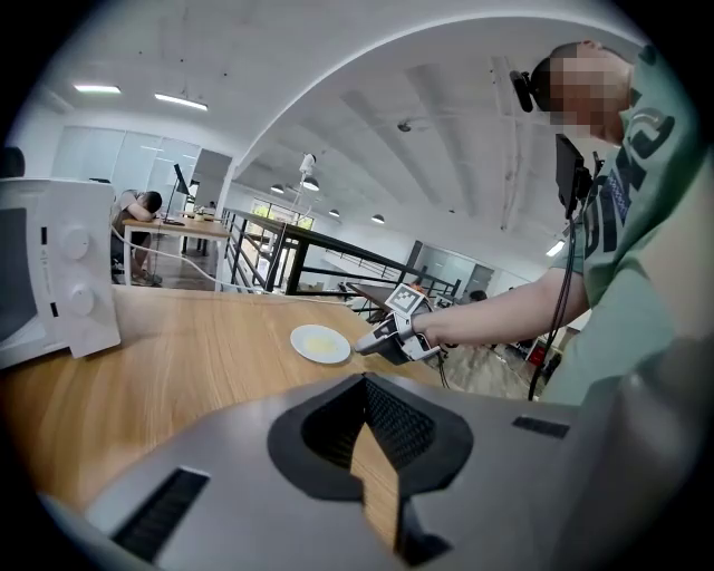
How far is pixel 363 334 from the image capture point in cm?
55.5

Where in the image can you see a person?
(138, 205)

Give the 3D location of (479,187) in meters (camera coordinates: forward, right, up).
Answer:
(3.291, 2.945, 2.534)

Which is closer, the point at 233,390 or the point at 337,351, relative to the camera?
the point at 233,390

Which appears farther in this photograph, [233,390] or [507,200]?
[507,200]

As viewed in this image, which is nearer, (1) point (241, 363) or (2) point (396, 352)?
(1) point (241, 363)

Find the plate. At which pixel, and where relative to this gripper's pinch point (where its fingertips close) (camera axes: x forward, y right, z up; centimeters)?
(319, 344), offset (29.5, -10.9, -8.2)

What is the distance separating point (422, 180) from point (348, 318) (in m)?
5.18

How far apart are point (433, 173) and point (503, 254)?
3.36 meters

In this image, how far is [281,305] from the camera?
52.7cm

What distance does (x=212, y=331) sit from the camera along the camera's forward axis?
0.29 metres

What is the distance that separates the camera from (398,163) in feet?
12.39

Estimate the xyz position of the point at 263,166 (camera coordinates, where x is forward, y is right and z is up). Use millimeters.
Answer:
(5078, -3665, 4712)

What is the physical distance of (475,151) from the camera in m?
2.24

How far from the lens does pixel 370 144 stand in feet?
10.90

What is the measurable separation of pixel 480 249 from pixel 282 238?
6004 millimetres

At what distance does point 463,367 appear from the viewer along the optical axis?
7.221 feet

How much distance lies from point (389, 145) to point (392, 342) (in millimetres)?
4414

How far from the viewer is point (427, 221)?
5.68 metres
